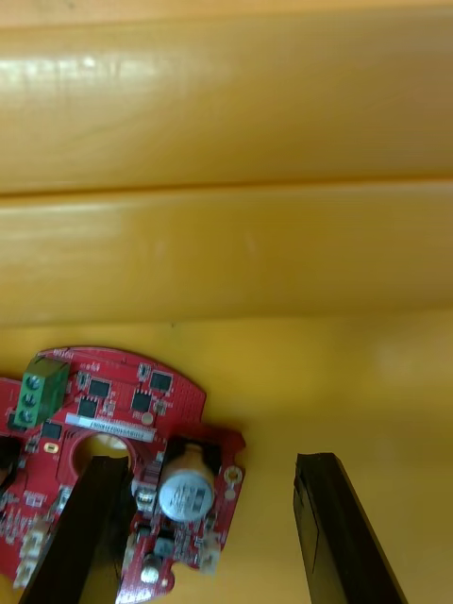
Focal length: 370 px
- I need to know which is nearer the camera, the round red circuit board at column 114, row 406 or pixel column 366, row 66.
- Pixel column 366, row 66.
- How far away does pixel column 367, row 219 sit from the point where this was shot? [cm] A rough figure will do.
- 10 cm.
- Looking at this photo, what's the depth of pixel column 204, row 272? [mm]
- 107 mm.
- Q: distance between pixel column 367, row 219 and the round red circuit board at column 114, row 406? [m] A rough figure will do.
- 0.09 m.
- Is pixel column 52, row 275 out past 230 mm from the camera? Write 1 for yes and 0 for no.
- 0
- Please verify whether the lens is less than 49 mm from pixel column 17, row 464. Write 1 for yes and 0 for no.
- 0
